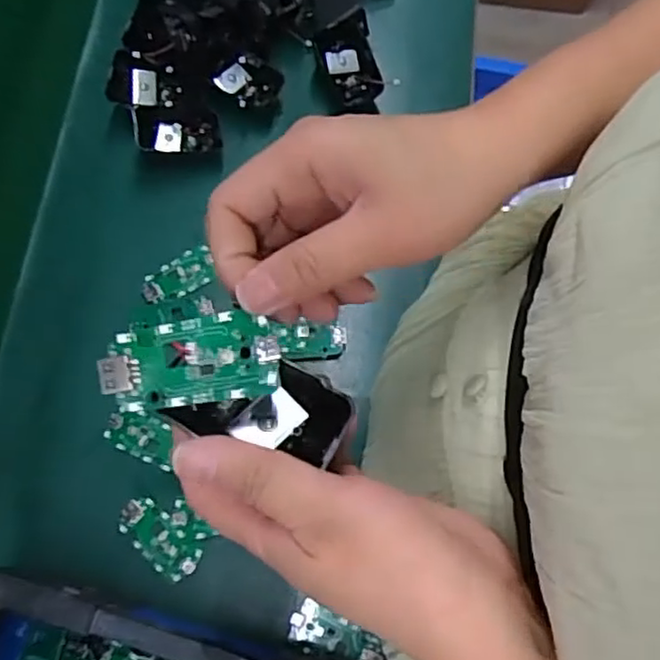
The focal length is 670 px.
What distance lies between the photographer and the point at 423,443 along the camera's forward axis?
30.4cm

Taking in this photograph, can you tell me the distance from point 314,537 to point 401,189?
11.4cm

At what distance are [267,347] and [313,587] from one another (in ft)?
0.267

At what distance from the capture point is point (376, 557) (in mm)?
195

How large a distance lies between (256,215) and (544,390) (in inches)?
4.58

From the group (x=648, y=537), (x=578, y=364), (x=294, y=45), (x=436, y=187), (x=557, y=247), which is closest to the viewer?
(x=648, y=537)

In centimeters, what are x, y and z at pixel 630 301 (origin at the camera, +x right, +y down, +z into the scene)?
(7.2, -0.7, 16.1)

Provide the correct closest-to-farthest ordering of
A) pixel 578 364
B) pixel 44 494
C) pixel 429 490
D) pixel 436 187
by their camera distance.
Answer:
pixel 578 364
pixel 436 187
pixel 429 490
pixel 44 494

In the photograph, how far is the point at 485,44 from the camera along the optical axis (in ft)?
4.965

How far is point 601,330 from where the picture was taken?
0.167 meters

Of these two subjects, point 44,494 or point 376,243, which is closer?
point 376,243

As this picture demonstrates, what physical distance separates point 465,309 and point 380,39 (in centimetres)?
41.7

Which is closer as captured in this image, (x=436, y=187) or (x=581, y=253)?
(x=581, y=253)

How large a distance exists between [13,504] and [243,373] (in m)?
0.361

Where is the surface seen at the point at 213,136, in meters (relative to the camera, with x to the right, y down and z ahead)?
(-0.098, -0.163, 0.568)

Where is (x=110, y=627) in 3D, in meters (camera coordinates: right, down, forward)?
(-0.123, 0.167, 0.377)

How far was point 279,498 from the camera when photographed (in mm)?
210

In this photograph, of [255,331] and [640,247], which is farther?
[255,331]

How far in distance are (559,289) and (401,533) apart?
0.275 ft

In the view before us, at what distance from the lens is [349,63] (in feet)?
1.911

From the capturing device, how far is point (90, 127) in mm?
562

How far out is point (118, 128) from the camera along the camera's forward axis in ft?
1.842

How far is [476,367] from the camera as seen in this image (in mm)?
286
